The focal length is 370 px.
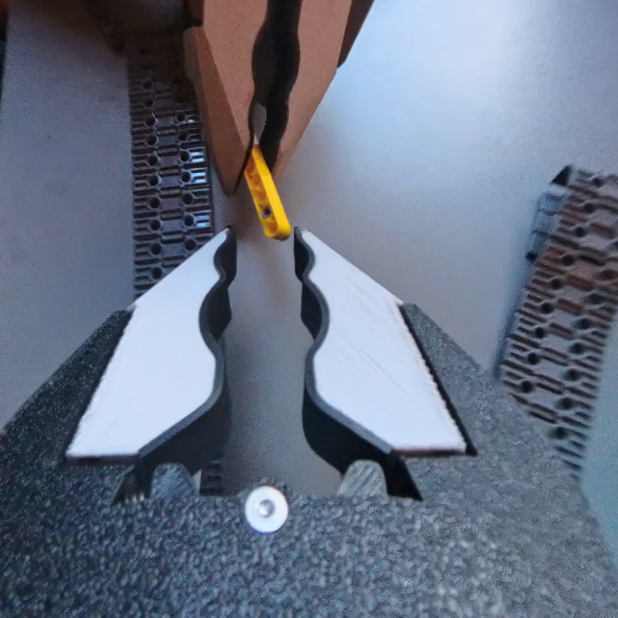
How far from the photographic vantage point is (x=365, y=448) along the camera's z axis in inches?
2.74

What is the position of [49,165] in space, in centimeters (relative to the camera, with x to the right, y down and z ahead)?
(-13.9, -7.7, 17.7)

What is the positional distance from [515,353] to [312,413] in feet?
0.421

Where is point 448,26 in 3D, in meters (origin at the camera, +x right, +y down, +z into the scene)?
(0.082, -0.169, 0.215)

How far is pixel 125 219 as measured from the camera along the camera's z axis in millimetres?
175

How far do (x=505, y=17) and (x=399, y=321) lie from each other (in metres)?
0.236

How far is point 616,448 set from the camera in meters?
0.175

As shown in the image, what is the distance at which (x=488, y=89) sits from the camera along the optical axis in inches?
8.16

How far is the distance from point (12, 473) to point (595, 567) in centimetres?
8.5

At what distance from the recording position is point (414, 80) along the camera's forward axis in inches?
8.07

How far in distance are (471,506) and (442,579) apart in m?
0.014

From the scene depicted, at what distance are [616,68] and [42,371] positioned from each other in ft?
1.112

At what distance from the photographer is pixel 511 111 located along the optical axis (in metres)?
0.205

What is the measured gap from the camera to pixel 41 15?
0.640 ft

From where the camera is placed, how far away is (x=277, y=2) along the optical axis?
5.50 inches

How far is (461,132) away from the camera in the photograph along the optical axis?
0.201 meters

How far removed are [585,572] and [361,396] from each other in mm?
37

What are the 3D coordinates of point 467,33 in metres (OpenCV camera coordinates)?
(0.092, -0.163, 0.214)
